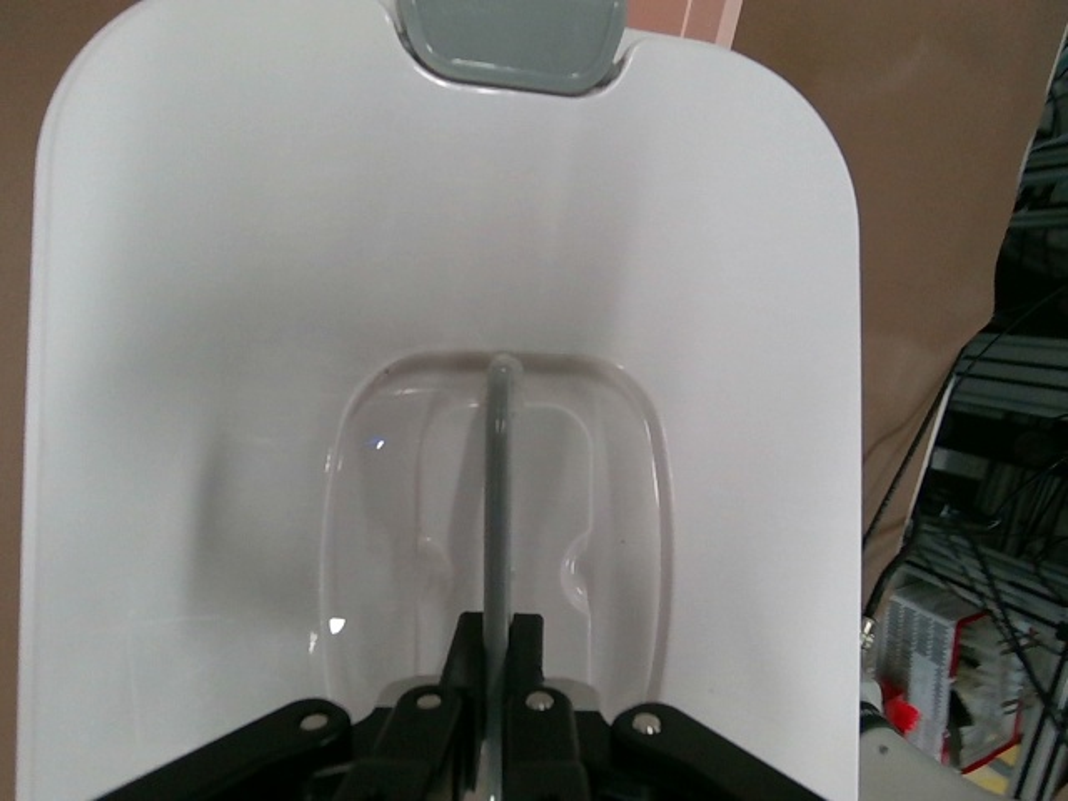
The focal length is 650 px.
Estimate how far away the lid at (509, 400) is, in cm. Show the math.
Real size ≈ 24.0 cm
Opposite edges: (29, 400), (858, 400)
Size in pixels = 858 - 29 = 829 px
Depth = focal length × real size / size in pixels = 650 × 24.0 / 829 = 18.8 cm
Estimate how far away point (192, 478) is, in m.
0.180
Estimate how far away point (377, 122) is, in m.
0.182
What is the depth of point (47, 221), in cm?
16.0
